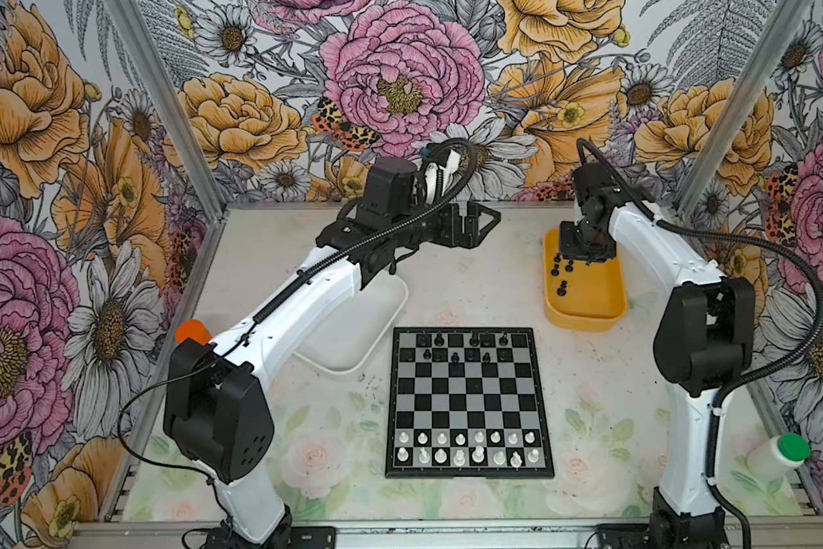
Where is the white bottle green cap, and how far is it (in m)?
(776, 458), 0.766 m
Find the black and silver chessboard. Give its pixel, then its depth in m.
(464, 402), 0.894 m
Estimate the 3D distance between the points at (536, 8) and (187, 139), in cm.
79.5
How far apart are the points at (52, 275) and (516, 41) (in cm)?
89.4
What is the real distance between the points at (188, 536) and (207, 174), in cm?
78.4
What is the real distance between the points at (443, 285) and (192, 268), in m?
0.612
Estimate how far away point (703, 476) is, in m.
0.630
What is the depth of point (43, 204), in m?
0.720
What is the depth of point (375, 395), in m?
0.922
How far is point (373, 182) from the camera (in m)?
0.619
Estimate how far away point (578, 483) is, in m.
0.826
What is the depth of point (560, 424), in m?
0.888
